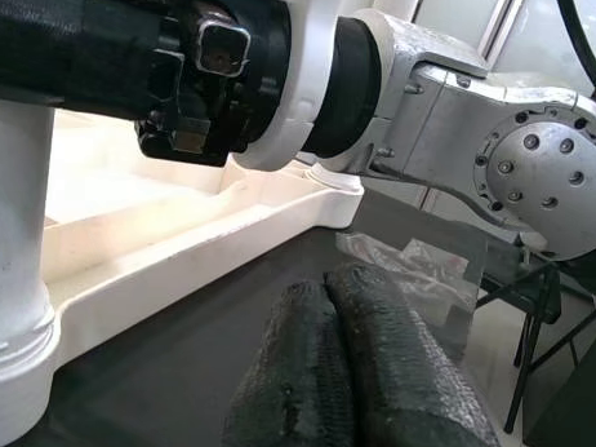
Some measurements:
[request] So is the spot at pixel (96, 288) further from the camera than 120mm, would you say? Reply YES or NO.
[reply] YES
[request] What's the distance from my viewpoint to the spot at pixel (346, 278)?
[reply] About 88mm from the camera.
[request] Need depth of the spot at pixel (275, 26) from the camera.
[reply] 151mm, roughly.
[request] The spot at pixel (305, 197) further away than the spot at pixel (40, 168)? Reply YES or NO.
[reply] YES
[request] Depth reading at the spot at pixel (439, 309)?
[reply] Maybe 439mm.
[request] How far is it from the spot at pixel (439, 309) over to the spot at pixel (305, 197)?
[reply] My estimate is 149mm.
